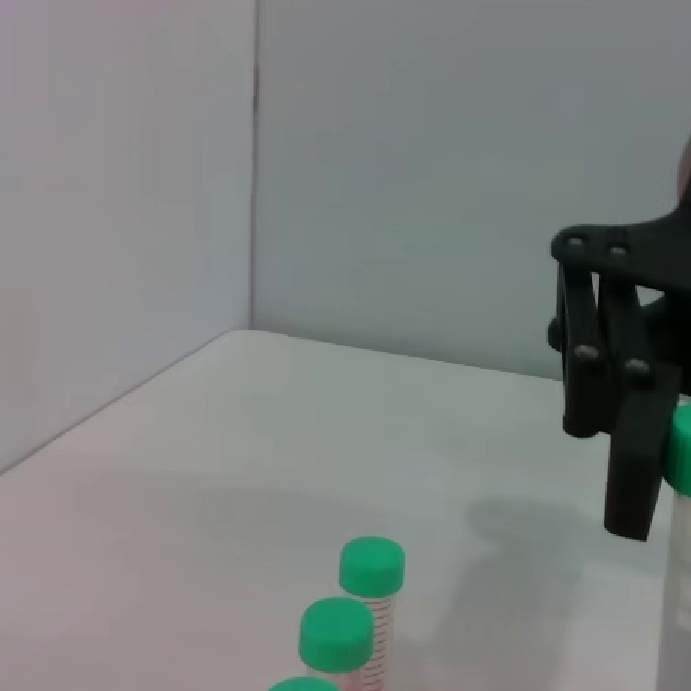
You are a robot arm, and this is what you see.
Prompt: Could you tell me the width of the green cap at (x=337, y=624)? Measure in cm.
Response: Approximately 2.0 cm

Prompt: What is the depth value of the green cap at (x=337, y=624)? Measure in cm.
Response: Approximately 26.0 cm

